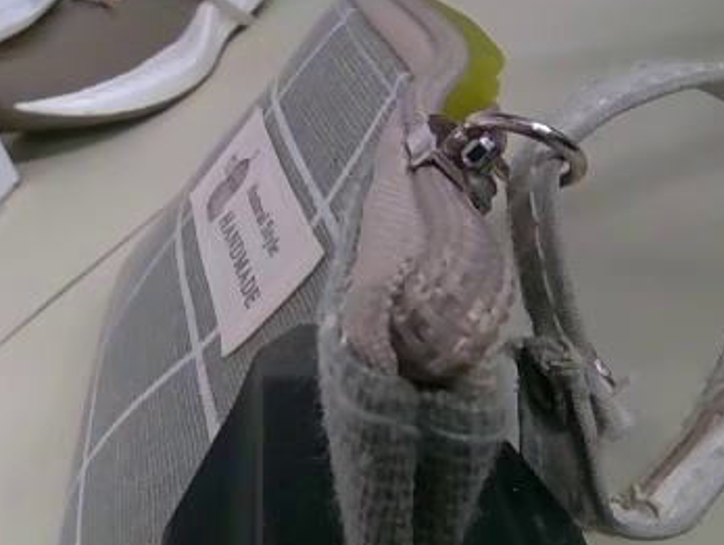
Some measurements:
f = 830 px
Pixel (x=722, y=441) sits 4 in from the camera.
From the viewpoint of this photo, pixel (x=255, y=178) is 6 in away.
In this image, the depth of pixel (x=109, y=504) is roughly 6 in.
In this photo, of pixel (x=163, y=368) and pixel (x=7, y=239), the one closer to the camera is pixel (x=163, y=368).
Pixel (x=464, y=343) and pixel (x=26, y=30) differ in depth, and the closer of them is pixel (x=464, y=343).
Measured in 3D, the distance from pixel (x=26, y=30) to pixel (x=163, y=368) is 11 in.
From pixel (x=109, y=504) to pixel (x=7, y=239) it is 9 in.
